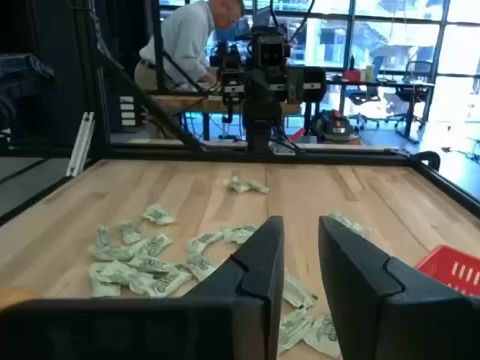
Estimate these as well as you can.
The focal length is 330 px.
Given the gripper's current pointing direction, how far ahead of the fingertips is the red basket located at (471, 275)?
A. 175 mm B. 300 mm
A
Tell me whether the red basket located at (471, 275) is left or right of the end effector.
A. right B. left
A
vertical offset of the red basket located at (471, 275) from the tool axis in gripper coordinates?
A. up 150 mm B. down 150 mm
B
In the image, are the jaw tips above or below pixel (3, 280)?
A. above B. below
A
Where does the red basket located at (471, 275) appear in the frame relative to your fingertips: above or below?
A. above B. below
B
